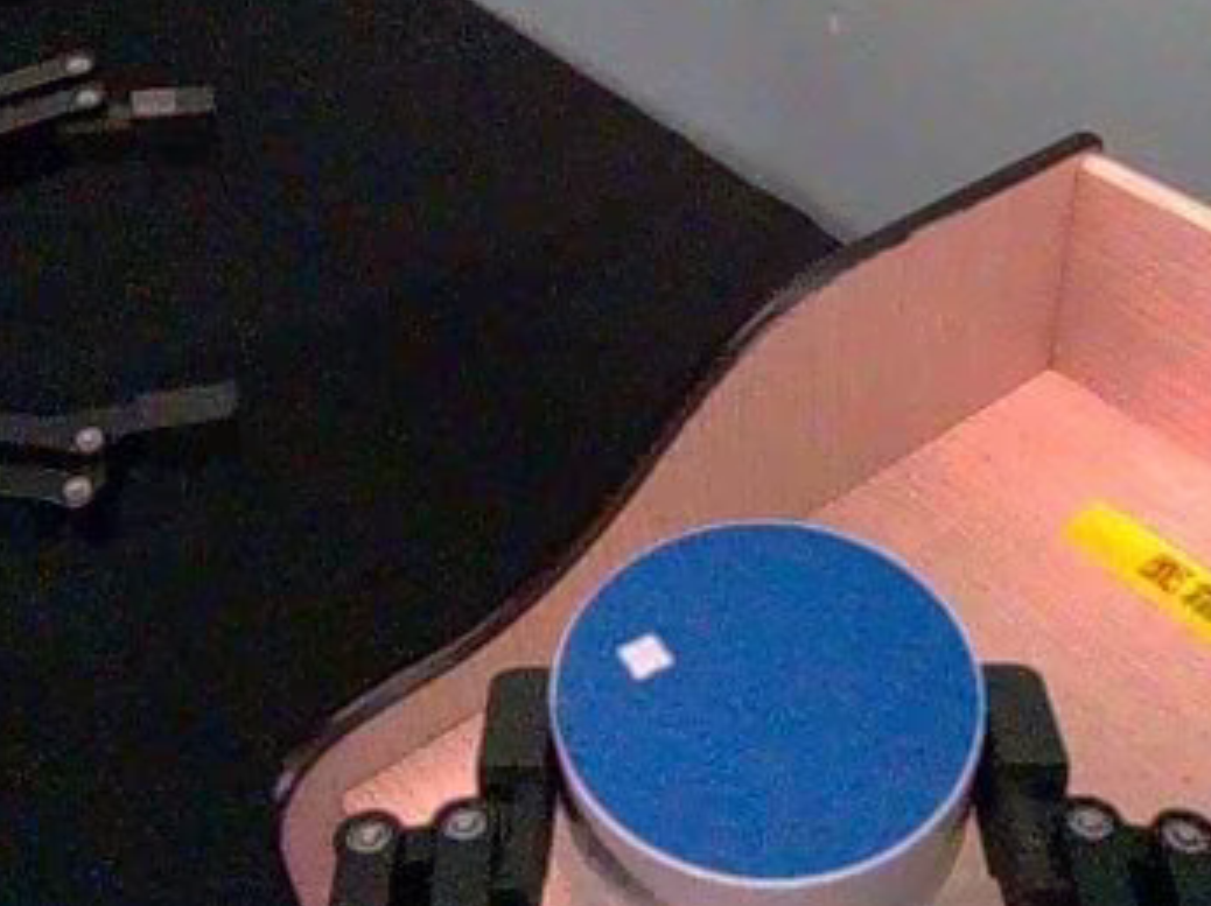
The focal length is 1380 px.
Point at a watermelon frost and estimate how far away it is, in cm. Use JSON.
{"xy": [764, 732], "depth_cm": 14.5}
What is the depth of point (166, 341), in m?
0.47
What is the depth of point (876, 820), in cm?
13.9
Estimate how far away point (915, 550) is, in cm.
26.2
